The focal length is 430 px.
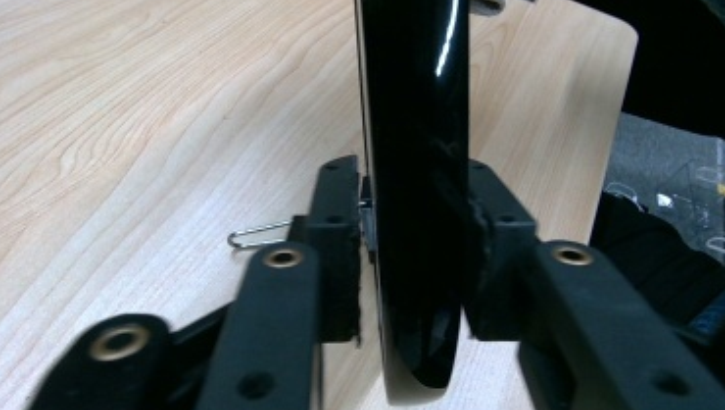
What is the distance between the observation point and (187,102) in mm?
276

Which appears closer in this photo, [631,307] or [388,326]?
[631,307]

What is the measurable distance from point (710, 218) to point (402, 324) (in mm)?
1467

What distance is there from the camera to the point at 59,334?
0.605 ft

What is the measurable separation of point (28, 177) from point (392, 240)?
237 millimetres

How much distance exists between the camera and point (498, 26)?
0.39 metres

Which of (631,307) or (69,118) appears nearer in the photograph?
(631,307)

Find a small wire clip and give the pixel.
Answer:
[257,236]

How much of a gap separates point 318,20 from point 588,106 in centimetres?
23.0

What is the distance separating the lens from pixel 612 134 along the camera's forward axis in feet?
1.04

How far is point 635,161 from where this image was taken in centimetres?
128.3

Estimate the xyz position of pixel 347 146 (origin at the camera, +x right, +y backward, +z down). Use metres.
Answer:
(-0.009, -0.272, -0.038)

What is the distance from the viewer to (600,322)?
0.06 m

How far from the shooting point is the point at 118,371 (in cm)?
5.7

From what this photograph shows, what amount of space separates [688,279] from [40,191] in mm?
430

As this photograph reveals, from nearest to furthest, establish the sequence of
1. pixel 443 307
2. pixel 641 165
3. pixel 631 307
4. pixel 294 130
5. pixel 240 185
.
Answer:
pixel 631 307
pixel 443 307
pixel 240 185
pixel 294 130
pixel 641 165

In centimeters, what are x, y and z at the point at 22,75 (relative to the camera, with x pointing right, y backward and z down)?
(-21.6, -27.1, -8.2)

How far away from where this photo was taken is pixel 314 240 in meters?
0.08
